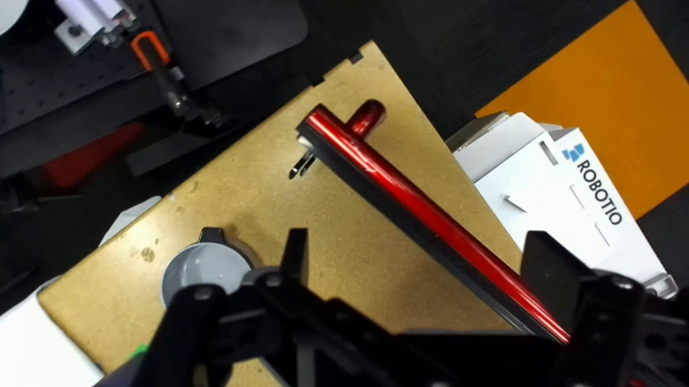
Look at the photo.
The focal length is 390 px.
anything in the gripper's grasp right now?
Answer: No, the fingers are apart and nothing is gripped between them.
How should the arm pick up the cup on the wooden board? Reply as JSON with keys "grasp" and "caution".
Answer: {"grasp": "pinch the wall at the rim or take it by the handle", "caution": "keep it upright and use light force"}
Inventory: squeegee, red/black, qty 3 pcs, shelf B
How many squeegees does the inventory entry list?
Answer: The entry lists 3 pcs.
Estimate depth: the spot at x=411, y=199. Give it in centimeters. Leave out the unit.
Answer: 27.3
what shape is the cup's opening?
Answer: The cup's opening is round.
How much extra distance from the camera does pixel x=564, y=121 have compared with pixel x=240, y=227 (centimeters)? Leave out the unit.
Answer: 69.3
